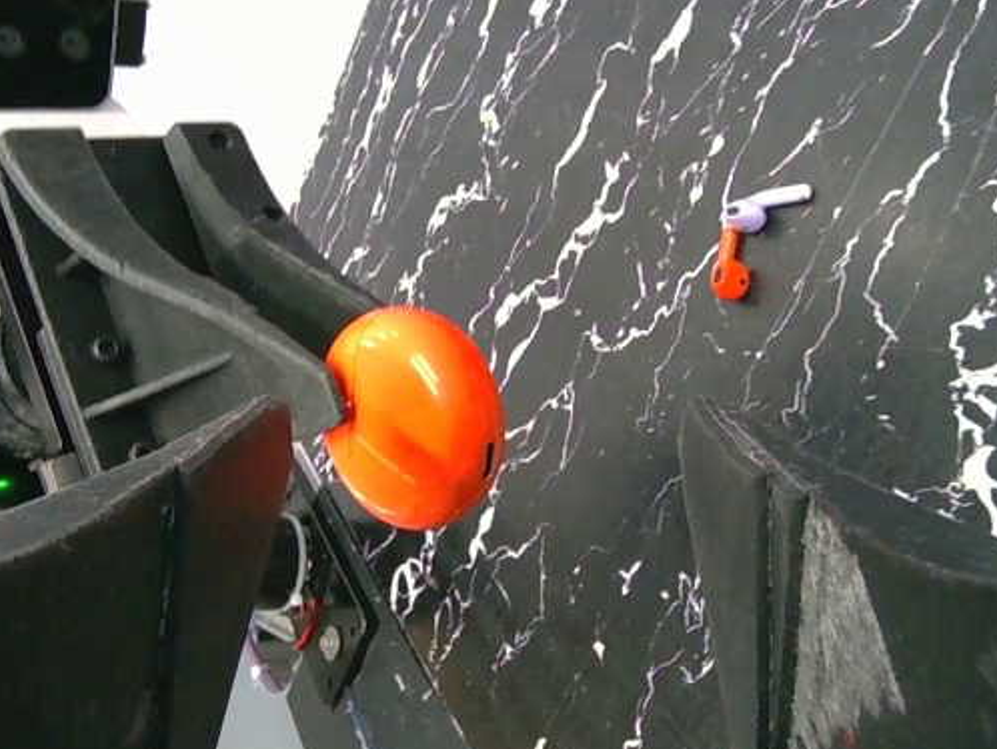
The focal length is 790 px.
Operator: Which of the round red pod or the pale lilac earbud at pixel (747, 213) sits with a smaller gap to the image's lower border?
Robot: the round red pod
Operator: With the photo rotated by two full turns, is the round red pod to the right or left of the pale lilac earbud at pixel (747, 213)?
Robot: left
Operator: Scanning the photo from top to bottom, do you reach the pale lilac earbud at pixel (747, 213) before the round red pod?
Robot: yes
Operator: Of the two ends of the x-interval covering the round red pod and the pale lilac earbud at pixel (747, 213), which, left or right, is set by the round red pod?
Robot: left
Operator: If the camera moved only as far as the round red pod is away, would it still fall short of the pale lilac earbud at pixel (747, 213)?
Robot: yes
